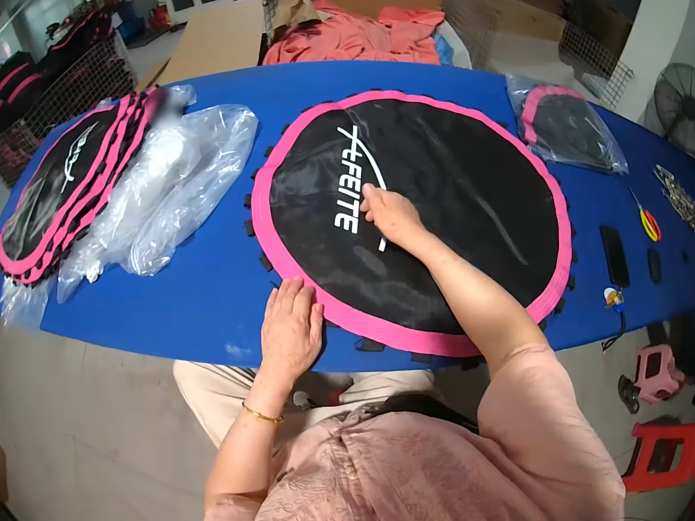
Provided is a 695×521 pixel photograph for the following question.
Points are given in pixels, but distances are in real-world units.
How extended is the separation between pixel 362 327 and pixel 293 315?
0.109m

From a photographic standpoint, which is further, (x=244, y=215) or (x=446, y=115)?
(x=446, y=115)

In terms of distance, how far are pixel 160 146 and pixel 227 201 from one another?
22.0 centimetres

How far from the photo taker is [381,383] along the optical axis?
0.602m

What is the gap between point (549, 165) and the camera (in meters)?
0.656

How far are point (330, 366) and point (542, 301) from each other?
0.393 metres

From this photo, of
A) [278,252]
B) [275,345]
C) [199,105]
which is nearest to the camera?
[275,345]

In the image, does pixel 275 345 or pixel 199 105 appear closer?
pixel 275 345

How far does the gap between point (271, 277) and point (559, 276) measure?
22.02 inches

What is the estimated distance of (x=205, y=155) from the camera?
59.5 cm

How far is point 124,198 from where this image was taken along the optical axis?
0.487 metres

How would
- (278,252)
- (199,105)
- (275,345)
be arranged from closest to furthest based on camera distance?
(275,345), (278,252), (199,105)

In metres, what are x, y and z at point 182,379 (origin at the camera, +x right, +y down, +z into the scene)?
(-0.349, 0.256, 0.533)

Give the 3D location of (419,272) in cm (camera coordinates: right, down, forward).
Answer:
(12.5, 2.1, 51.7)

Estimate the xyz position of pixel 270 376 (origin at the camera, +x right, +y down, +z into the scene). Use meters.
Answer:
(-0.108, 0.165, 0.392)

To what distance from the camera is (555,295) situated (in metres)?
0.469

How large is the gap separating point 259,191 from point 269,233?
11.1 centimetres

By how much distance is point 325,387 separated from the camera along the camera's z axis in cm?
102.5

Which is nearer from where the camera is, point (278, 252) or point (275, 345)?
point (275, 345)

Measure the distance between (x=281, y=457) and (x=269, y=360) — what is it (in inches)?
8.25

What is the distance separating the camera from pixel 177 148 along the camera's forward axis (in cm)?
56.0

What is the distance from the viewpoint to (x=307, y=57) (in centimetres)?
136.9

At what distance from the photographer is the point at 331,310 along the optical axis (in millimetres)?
478
